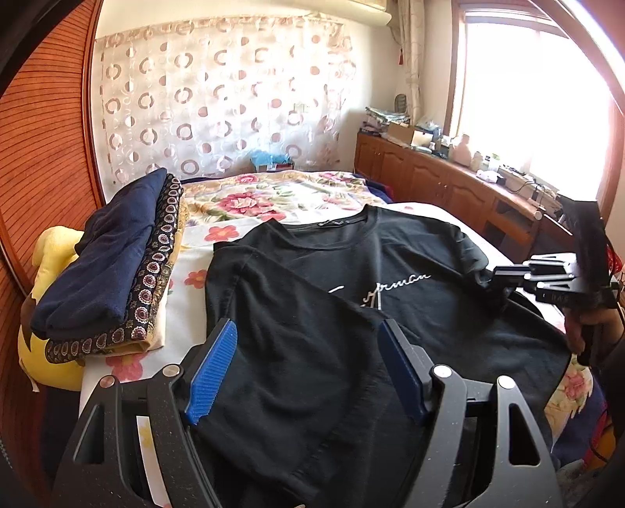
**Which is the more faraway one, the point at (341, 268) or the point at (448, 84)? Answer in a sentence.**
The point at (448, 84) is the more distant one.

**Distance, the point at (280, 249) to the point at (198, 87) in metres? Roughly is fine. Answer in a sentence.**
I get 1.8m.

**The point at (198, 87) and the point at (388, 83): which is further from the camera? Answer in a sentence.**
My answer is the point at (388, 83).

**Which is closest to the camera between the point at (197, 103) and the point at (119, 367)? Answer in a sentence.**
It looks like the point at (119, 367) is nearer.

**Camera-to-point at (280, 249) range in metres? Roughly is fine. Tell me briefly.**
Roughly 0.3m.

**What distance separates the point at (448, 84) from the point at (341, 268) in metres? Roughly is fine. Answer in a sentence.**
The distance is about 2.1m.

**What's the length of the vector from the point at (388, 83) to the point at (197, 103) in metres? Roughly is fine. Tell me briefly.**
roughly 1.8m

